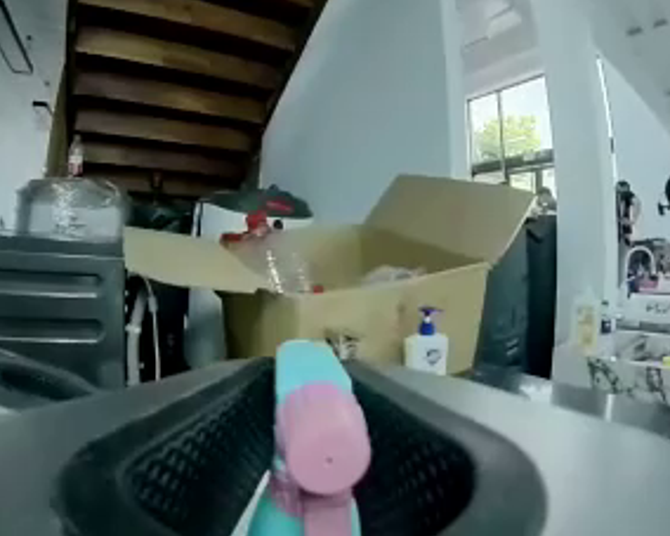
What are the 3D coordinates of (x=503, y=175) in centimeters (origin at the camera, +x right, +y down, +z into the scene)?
(229.9, -115.9, 447.9)

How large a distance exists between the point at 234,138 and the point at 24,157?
9.772 ft

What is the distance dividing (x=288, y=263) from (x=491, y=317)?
2.975 ft

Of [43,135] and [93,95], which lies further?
[43,135]

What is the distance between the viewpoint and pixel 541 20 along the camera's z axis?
1.447 m

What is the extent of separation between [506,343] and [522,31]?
3.406m

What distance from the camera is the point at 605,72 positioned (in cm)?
327.4

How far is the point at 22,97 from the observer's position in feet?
9.089

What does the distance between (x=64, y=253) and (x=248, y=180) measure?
190.9cm

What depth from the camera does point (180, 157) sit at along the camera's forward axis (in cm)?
212.6

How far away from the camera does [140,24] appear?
4.288 feet

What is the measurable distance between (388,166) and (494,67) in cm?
363.8

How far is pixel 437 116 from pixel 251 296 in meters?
0.892

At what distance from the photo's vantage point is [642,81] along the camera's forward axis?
253.0 centimetres

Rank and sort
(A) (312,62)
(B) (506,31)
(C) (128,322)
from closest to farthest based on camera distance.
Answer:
(C) (128,322), (A) (312,62), (B) (506,31)

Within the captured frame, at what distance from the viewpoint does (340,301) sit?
65.9 cm

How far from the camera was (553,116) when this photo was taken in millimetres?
1523

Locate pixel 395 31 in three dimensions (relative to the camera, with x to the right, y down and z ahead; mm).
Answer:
(264, -955, 1246)

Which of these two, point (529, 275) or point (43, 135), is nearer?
point (529, 275)

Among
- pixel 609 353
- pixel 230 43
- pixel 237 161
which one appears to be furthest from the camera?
pixel 237 161

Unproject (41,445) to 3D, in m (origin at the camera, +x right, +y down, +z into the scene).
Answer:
(-0.049, 0.033, 0.050)

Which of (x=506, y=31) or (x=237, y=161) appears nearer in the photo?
(x=237, y=161)

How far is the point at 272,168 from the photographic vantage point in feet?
7.248
